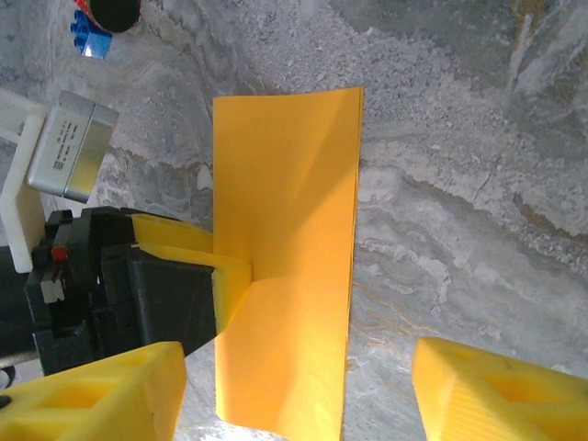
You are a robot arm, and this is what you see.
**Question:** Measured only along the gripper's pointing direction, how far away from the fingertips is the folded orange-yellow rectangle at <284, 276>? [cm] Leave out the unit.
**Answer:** 10

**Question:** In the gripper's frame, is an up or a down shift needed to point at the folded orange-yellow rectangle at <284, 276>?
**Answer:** down

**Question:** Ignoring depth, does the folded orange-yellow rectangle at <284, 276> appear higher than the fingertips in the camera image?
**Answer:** yes

